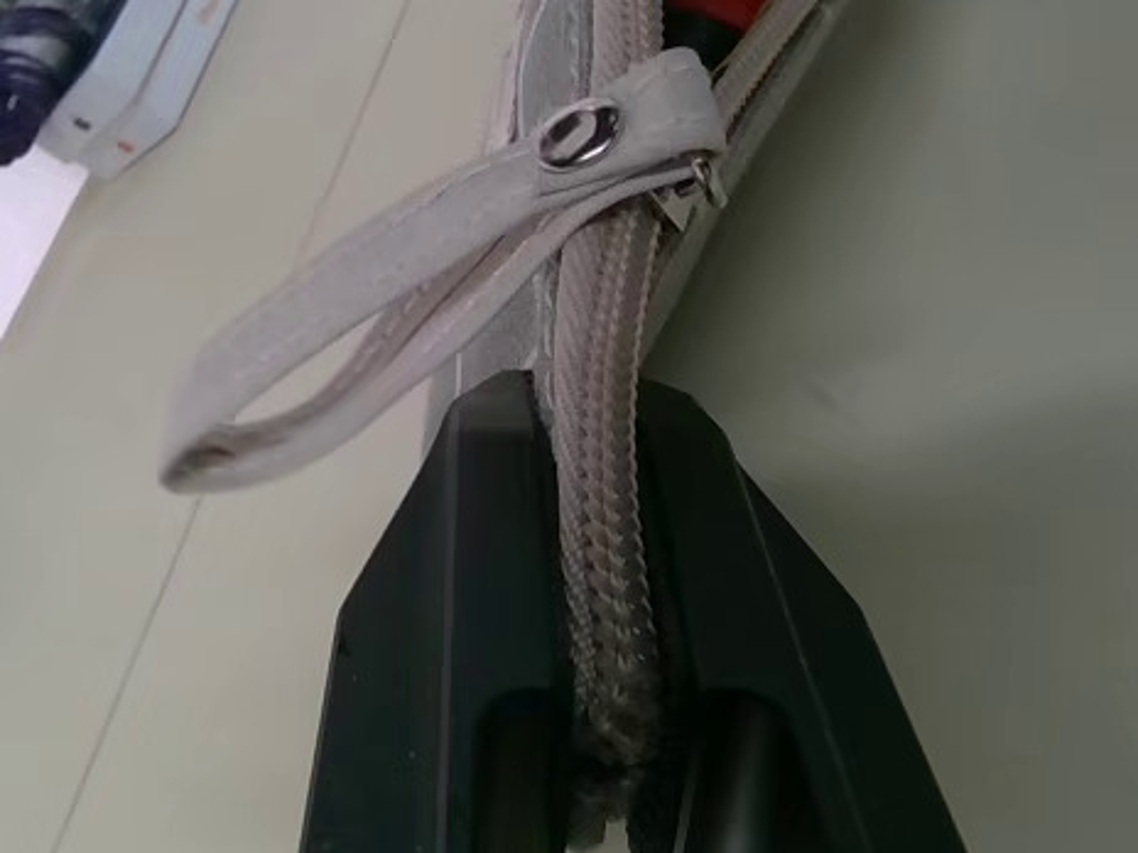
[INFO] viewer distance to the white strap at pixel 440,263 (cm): 8.6
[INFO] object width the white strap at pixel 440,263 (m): 0.014
